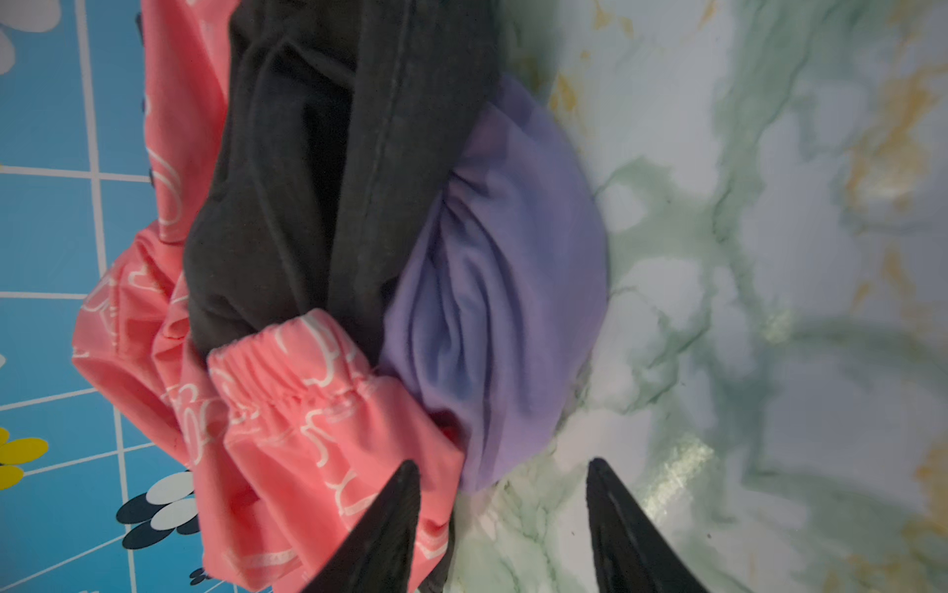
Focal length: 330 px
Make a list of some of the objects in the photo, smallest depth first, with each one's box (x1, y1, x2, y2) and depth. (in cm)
- purple cloth: [380, 76, 607, 491]; 12.1 cm
- pink patterned cloth: [73, 0, 464, 593]; 13.3 cm
- dark gray cloth: [184, 0, 499, 362]; 16.6 cm

